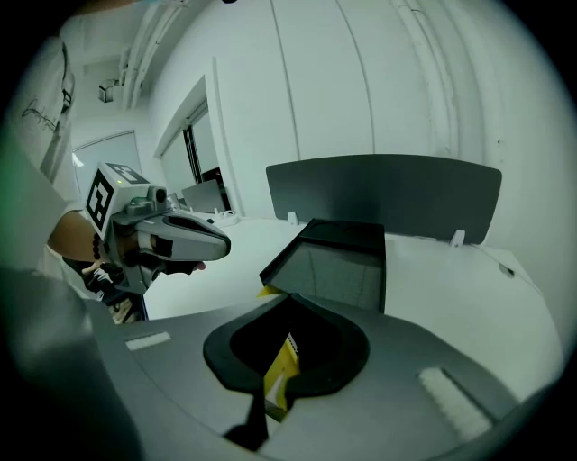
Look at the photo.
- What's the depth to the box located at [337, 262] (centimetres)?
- Approximately 25.5cm
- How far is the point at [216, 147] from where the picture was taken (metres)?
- Approximately 0.724m
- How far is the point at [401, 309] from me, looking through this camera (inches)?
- Approximately 7.4in
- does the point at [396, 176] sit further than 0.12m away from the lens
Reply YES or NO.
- YES
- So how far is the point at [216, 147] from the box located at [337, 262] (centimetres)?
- Approximately 92.7cm
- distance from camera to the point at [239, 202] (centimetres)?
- Approximately 85.5cm
